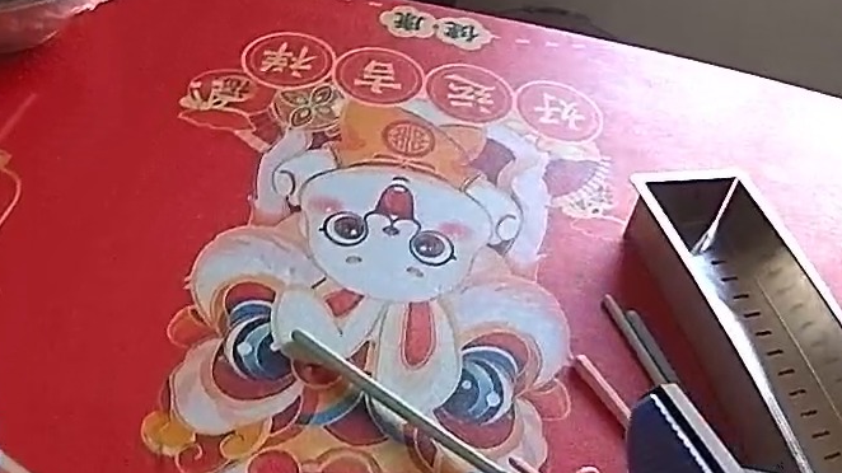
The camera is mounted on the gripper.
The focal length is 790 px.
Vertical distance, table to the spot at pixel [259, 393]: 0 in
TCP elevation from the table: 9 in
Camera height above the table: 13 in
